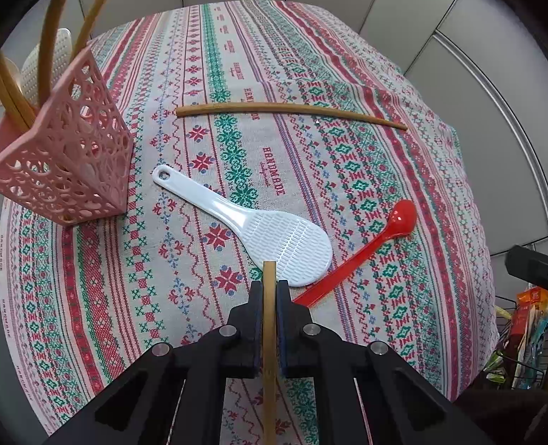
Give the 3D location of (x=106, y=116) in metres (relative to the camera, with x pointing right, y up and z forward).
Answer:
(-0.106, 0.070, 0.096)

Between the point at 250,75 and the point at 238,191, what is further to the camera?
the point at 250,75

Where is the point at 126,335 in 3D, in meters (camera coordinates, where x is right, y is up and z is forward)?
(-0.098, -0.074, 0.107)

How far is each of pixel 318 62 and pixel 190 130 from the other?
0.642 ft

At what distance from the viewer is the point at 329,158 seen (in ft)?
0.556

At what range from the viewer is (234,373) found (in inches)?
2.37

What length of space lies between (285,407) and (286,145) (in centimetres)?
19.5

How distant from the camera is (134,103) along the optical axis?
16.4 centimetres

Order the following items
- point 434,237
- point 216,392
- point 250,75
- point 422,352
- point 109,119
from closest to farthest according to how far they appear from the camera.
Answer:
point 216,392 < point 109,119 < point 422,352 < point 434,237 < point 250,75

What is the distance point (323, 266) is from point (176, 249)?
9.6 centimetres

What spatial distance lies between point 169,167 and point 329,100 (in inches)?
6.54

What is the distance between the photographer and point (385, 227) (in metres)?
0.158

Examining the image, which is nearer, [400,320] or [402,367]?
[402,367]

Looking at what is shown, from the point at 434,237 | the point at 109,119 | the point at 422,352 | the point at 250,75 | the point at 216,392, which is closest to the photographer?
the point at 216,392

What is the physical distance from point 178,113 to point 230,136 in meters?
0.054

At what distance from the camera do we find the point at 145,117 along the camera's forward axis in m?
0.155

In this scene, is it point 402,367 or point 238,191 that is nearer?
point 402,367

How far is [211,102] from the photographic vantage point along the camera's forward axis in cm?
16.8

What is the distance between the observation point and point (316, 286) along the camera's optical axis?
0.137m

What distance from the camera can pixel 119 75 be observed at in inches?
7.05

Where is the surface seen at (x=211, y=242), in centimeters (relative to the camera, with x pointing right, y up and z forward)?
(-4.0, -1.2, 13.6)

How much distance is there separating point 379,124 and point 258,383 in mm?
256

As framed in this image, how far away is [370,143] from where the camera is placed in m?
0.184
